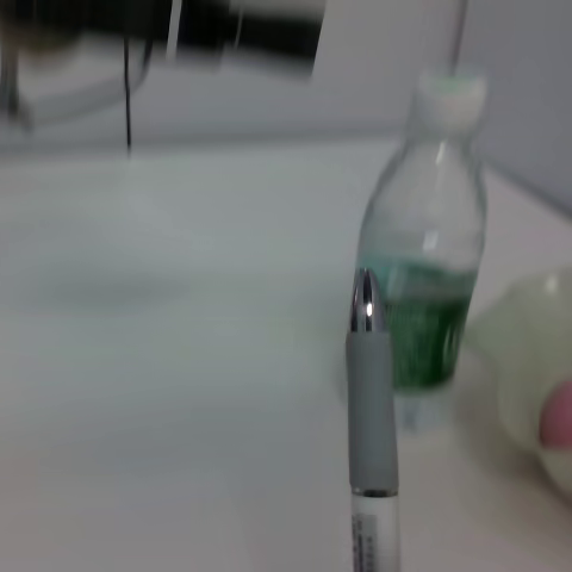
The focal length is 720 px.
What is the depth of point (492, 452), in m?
0.380
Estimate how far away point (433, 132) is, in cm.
32.9
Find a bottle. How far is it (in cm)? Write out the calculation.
Position in the image: (422, 235)
Edge pixels: (409, 390), (436, 75)
Size in the image = sqrt((436 - 409)^2 + (390 - 75)^2) = 316 px
Real size: about 15.8 cm
Distance = focal length * real size / size in the image = 720 * 15.8 / 316 = 36.0 cm
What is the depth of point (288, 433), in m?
0.390
